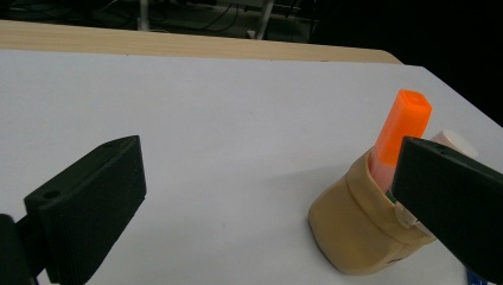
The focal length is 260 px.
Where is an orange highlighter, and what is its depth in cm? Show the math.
Position in the image: (406, 122)
Edges: (378, 185), (419, 93)
Apparent span = sqrt((419 - 378)^2 + (185 - 93)^2) = 101 px
Physical span ≈ 6.0 cm
Distance = focal length * physical span / apparent span = 260 * 6.0 / 101 = 15.4 cm
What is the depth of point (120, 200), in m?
0.077
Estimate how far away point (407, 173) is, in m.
0.089
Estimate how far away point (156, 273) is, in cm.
16.4
